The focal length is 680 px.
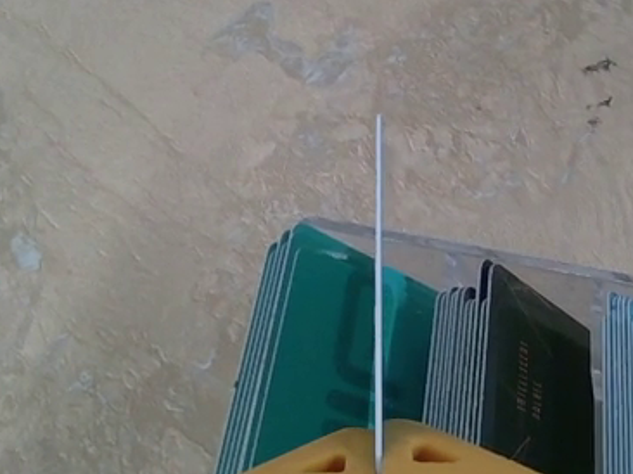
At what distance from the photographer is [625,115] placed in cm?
22.3

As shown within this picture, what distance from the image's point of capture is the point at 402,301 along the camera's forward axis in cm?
14.4

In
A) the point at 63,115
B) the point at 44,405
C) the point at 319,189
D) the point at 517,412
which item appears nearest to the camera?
the point at 517,412

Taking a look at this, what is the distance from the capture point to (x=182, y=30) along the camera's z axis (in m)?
0.267

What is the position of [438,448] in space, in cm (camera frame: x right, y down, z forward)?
(1.5, 2.6, 8.3)

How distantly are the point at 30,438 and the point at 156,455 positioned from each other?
0.038 metres

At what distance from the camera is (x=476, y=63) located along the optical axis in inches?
9.49

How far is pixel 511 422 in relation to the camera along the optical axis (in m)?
0.132

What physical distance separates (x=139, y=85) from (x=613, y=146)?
173 mm

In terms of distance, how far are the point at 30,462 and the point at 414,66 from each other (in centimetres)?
17.8

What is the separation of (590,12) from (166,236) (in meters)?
0.176

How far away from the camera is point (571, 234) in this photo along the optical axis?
20.7 cm

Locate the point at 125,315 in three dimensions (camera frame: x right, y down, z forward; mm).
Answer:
(-59, 24, 215)

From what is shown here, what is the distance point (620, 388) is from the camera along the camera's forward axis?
135 millimetres

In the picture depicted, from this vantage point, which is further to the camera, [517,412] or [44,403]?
[44,403]

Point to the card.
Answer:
(379, 265)

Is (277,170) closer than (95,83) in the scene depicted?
Yes

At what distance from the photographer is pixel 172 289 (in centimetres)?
21.7
